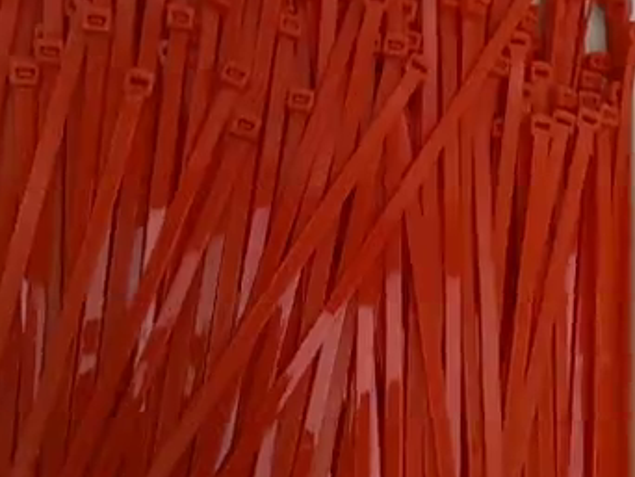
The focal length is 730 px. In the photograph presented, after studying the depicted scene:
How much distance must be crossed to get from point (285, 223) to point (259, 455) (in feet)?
0.248

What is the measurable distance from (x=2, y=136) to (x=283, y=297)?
0.349ft

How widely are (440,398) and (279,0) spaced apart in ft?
0.488

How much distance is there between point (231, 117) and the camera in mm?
246

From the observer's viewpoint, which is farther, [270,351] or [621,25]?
[621,25]

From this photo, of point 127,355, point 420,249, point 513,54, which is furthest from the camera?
point 513,54

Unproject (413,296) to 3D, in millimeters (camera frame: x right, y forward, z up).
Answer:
(33, 250, -20)

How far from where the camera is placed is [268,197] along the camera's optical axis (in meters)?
0.245

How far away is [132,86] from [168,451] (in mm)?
117

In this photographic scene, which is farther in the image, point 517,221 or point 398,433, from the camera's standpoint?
point 517,221

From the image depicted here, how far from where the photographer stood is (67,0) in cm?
24.8

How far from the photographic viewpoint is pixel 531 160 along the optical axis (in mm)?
265

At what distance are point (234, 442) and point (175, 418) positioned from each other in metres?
0.020

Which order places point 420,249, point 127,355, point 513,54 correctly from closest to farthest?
point 127,355 → point 420,249 → point 513,54

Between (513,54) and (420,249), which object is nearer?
(420,249)

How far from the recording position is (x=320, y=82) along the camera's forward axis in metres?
0.255

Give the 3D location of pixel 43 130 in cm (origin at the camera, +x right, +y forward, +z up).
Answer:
(-8.7, 23.5, 3.4)

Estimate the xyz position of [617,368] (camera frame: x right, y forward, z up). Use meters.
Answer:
(0.112, 0.266, -0.049)

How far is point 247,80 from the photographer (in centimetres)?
24.7

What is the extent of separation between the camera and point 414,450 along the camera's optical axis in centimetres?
24.1

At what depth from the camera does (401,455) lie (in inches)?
9.46

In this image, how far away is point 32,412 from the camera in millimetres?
224

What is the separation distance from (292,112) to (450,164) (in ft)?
0.194
